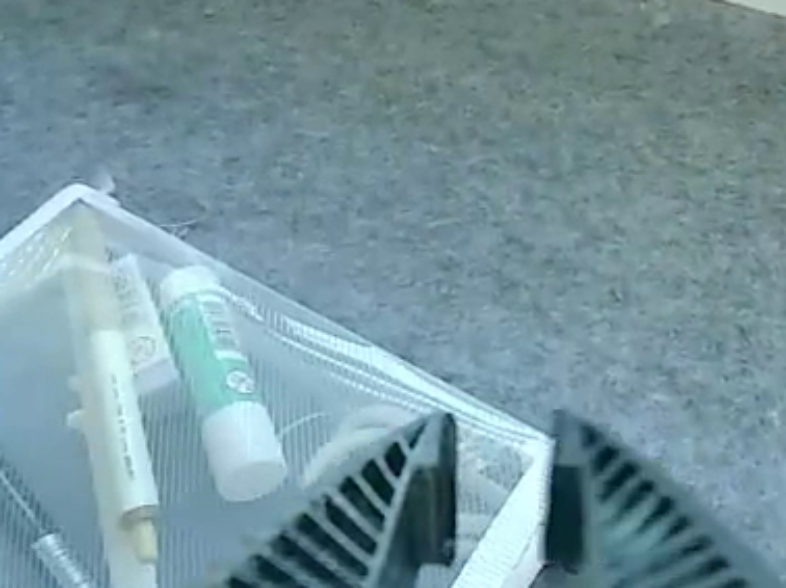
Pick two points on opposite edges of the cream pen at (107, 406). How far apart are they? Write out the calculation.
Physical size: about 2.0 cm
Endpoints: (76, 413), (137, 401)
Apparent size = sqrt((137 - 76)^2 + (413 - 401)^2) = 62 px
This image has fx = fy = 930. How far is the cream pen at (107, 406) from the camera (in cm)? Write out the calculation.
Depth = focal length * physical size / apparent size = 930 * 2.0 / 62 = 30.0 cm
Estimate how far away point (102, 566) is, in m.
0.263
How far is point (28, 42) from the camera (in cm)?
42.9
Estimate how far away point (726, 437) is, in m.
0.303
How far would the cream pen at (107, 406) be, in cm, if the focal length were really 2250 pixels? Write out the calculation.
Depth = focal length * physical size / apparent size = 2250 * 2.0 / 62 = 72.6 cm
